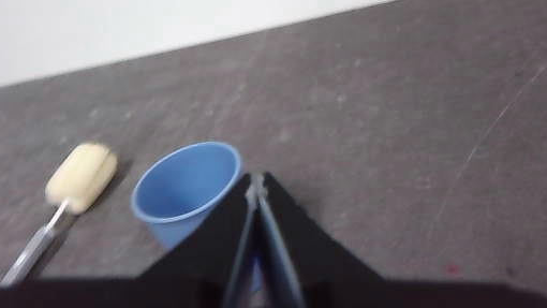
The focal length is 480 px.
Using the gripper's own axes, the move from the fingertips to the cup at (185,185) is 6 centimeters to the left, 14 centimeters down and 22 centimeters forward.
